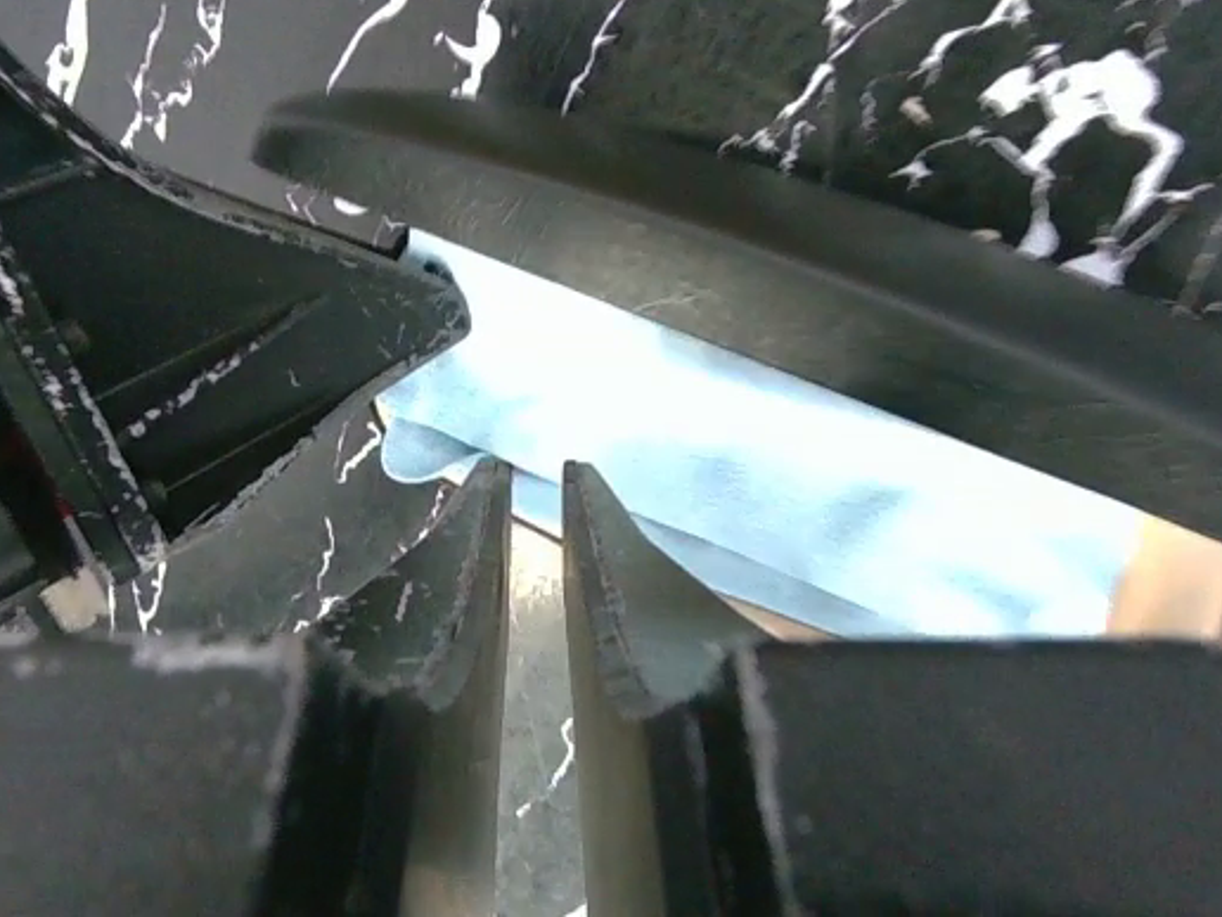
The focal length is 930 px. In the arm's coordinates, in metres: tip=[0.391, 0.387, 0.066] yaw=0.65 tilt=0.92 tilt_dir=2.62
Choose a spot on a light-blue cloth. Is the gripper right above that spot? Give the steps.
Light-blue cloth: at (818, 508)
Spot straight below the gripper: (635, 445)
Gap right in the image ≈ 0.036 m
Gap up in the image ≈ -0.011 m
Image right, in the arm's axes = (cos(yaw), sin(yaw)) = (cos(0.65), sin(0.65)) = (0.796, 0.605)
Image up, in the arm's axes = (-sin(yaw), cos(yaw)) = (-0.605, 0.796)
Move = gap right × image right + gap up × image up = 0.036 × (0.796, 0.605) + (-0.011) × (-0.605, 0.796) = (0.035, 0.013) m
New position = tip + move = (0.391, 0.387) + (0.035, 0.013) = (0.426, 0.400) m
Distance to move = √(0.035² + 0.013²) = 0.037 m
Lined up (within 0.02 m)? 0.037 ≥ 0.02, so no
